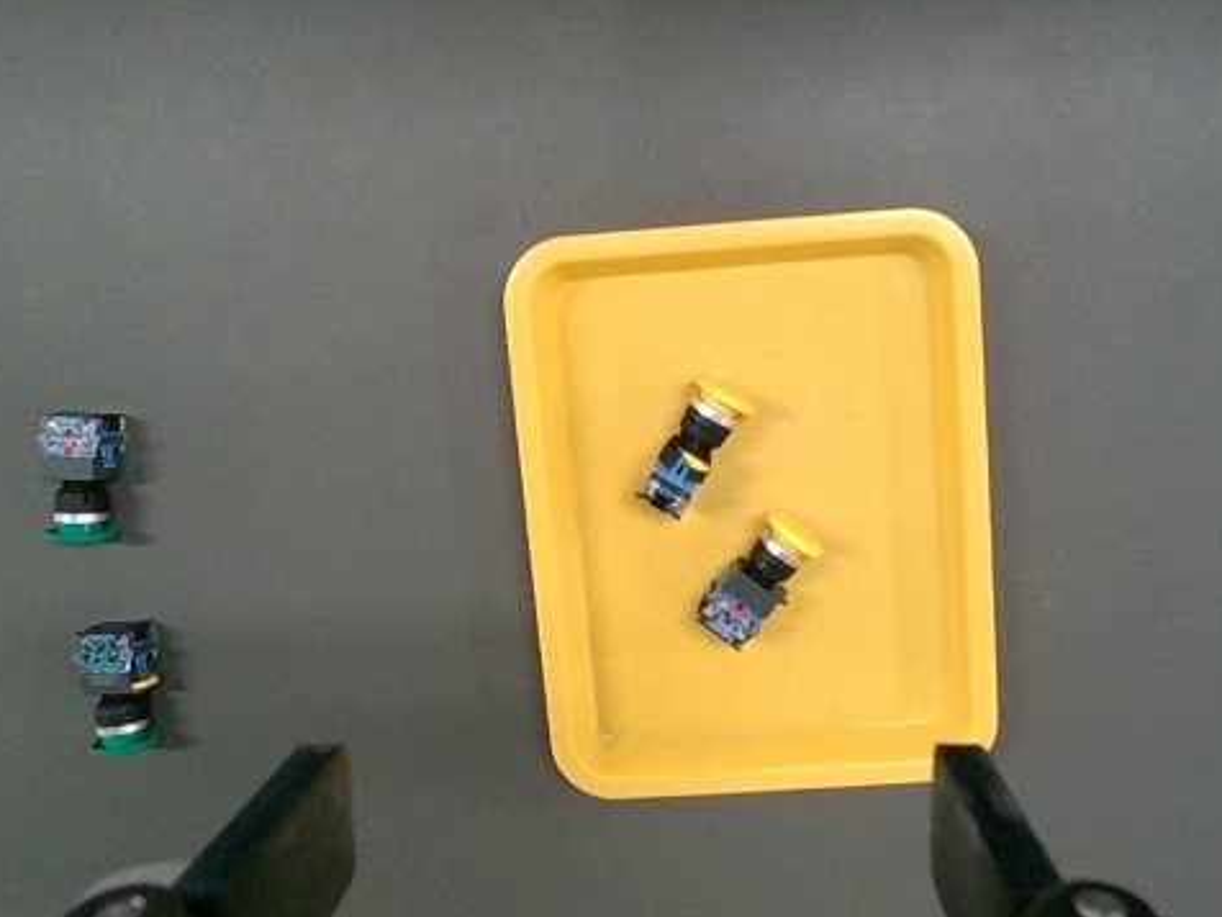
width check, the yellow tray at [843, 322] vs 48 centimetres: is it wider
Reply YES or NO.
NO

